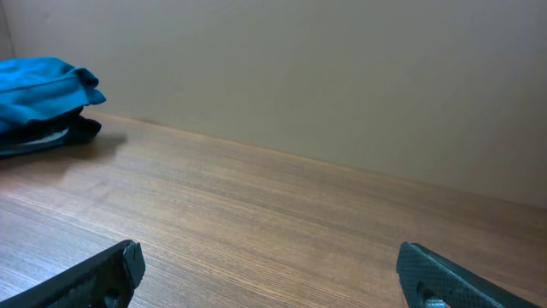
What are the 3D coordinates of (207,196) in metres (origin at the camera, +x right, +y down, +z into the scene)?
(-0.106, 0.072, 0.462)

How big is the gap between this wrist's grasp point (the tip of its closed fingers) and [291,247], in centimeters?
29.2

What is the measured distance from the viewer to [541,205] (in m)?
0.525

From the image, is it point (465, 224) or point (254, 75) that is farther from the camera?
point (254, 75)

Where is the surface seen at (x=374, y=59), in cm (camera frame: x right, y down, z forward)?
(19.5, -17.5, 51.8)

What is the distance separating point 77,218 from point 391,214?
1.563ft

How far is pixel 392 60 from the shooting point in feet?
1.670

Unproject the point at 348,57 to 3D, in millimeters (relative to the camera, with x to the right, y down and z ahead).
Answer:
(148, -183, 531)

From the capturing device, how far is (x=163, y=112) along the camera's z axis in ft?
2.385

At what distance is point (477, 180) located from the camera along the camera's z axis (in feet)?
1.781

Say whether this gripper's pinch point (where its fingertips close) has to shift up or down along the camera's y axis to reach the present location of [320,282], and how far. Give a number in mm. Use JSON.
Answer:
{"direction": "down", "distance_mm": 116}

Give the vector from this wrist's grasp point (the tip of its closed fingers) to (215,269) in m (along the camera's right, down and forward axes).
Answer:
(-0.065, 0.102, 0.231)

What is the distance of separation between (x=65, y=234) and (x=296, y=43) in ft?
1.617

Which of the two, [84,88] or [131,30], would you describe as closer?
[84,88]

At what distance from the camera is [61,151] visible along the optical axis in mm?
557

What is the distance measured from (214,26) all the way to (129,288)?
0.599 meters

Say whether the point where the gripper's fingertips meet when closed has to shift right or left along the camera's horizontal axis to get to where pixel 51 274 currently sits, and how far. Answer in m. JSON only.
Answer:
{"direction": "left", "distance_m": 0.237}

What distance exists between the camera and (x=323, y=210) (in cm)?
45.7

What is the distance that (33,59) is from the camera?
0.534 m

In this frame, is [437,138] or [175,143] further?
[175,143]

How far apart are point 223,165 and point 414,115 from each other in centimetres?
38.9

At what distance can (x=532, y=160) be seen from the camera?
1.637 feet

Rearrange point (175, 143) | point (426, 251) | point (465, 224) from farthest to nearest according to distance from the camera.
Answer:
point (175, 143), point (465, 224), point (426, 251)

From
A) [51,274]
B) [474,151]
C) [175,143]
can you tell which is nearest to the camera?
[51,274]

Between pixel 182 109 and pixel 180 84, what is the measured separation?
0.065m

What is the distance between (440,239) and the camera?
1.361 ft

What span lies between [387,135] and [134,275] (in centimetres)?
55.7
